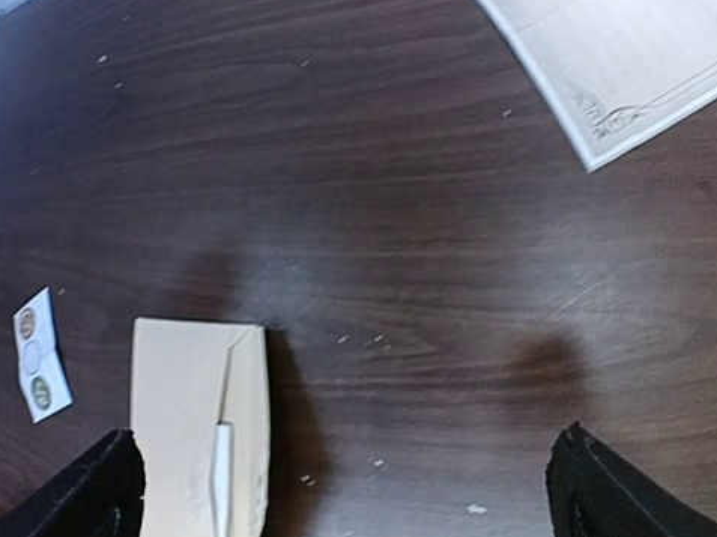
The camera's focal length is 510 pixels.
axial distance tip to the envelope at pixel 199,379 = 182 mm
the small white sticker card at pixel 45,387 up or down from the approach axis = Down
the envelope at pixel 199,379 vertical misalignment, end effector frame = 157 mm down
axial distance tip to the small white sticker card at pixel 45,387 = 225 mm
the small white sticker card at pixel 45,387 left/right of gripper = Left
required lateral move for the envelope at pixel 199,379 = Left
